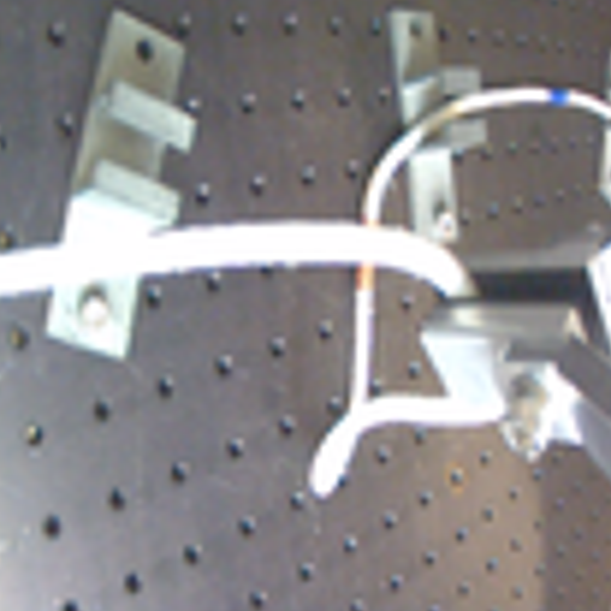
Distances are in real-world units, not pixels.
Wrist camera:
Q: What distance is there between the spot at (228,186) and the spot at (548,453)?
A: 9.5 in
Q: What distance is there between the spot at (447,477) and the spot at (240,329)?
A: 5.2 in
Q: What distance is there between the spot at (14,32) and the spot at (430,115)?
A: 7.4 in
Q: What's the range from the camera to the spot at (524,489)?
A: 13.7 in
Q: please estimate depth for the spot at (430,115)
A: 11.5 in
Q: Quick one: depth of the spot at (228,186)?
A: 9.3 in
